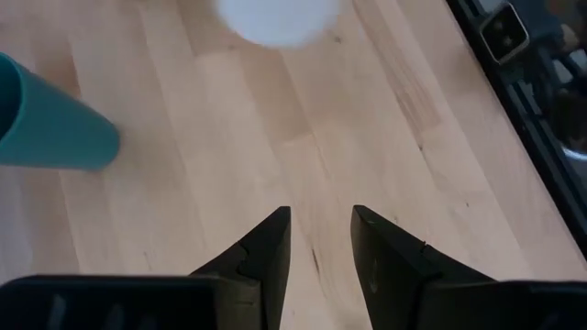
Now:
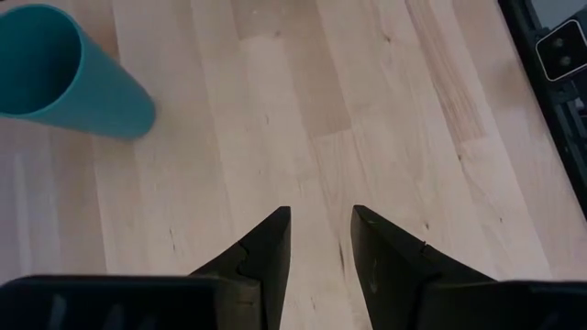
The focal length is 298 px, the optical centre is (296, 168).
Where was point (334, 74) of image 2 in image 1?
[289, 81]
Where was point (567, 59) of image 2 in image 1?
[508, 39]
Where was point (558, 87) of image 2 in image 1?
[508, 70]
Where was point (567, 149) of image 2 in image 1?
[523, 128]
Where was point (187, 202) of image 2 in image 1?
[159, 223]
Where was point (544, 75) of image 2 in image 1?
[491, 58]
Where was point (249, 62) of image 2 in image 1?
[205, 79]
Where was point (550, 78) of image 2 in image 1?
[497, 59]
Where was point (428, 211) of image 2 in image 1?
[396, 204]
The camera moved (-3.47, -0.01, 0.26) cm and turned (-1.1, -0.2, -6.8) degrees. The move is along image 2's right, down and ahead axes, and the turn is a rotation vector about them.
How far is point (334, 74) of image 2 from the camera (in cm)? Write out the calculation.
Same point in image 1: (289, 81)
Lens distortion: small
With the camera's turn undone = (289, 81) rotated by (1.1, 0.2, 6.8) degrees = (301, 75)
Shift in x = 301 - 334 = -33 px
Pixels from centre = 301 - 296 = 5 px
Depth = (focal length × move right - pixels from centre × move ahead) / shift = (298 × (-3.47) - 5 × 0.26) / (-33) = (-1034.06 - 1.3) / (-33) = -1035.36 / (-33) = 31.4 cm
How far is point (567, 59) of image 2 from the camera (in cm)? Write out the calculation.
Same point in image 1: (508, 39)
Lens distortion: small
With the camera's turn undone = (508, 39) rotated by (1.1, 0.2, 6.8) degrees = (526, 58)
Shift in x = 526 - 567 = -41 px
Pixels from centre = 526 - 296 = 230 px
Depth = (focal length × move right - pixels from centre × move ahead) / shift = (298 × (-3.47) - 230 × 0.26) / (-41) = (-1034.06 - 59.8) / (-41) = -1093.86 / (-41) = 26.7 cm
